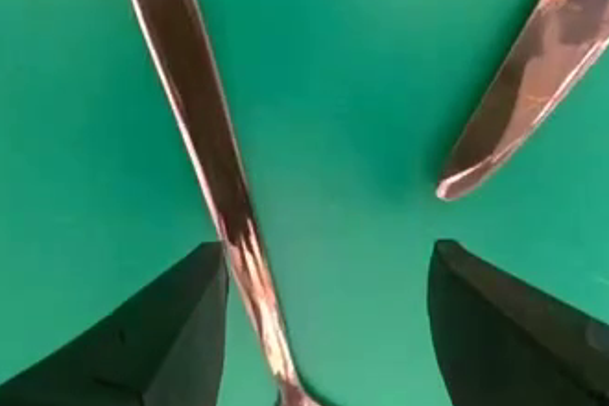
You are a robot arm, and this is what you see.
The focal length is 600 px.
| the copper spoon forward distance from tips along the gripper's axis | 1.2 centimetres |
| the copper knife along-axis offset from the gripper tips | 1.6 centimetres |
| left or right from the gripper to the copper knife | Right |
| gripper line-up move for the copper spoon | 2.0 centimetres to the left, 1.2 centimetres up |
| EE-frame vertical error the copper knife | 4.5 centimetres up |
